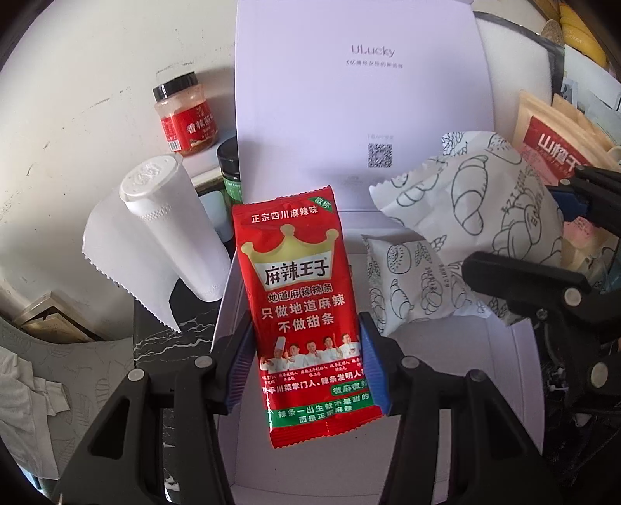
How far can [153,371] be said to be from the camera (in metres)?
0.168

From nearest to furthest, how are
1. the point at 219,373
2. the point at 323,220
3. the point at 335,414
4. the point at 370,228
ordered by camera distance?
the point at 219,373
the point at 335,414
the point at 323,220
the point at 370,228

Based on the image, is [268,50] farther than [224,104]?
No

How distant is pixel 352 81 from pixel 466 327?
0.223 m

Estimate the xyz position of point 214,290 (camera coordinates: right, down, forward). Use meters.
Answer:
(-0.084, 0.036, 0.202)

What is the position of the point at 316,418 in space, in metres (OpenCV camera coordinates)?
(0.004, 0.079, 0.093)

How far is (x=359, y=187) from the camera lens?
178 millimetres

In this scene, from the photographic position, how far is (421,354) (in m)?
0.162

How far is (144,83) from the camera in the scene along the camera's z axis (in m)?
0.207

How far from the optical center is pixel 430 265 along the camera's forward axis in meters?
0.164

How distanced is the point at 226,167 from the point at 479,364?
1.011 ft

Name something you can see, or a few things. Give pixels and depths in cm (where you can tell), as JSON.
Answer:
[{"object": "red spicy-strip packet", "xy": [301, 303], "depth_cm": 11.0}, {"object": "open lavender box", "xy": [516, 350]}]

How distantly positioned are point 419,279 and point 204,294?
0.183 meters

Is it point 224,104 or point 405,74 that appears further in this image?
point 224,104

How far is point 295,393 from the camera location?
96 mm

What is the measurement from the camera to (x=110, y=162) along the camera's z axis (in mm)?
258

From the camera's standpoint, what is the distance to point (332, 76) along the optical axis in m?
0.144

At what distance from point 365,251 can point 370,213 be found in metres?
0.039
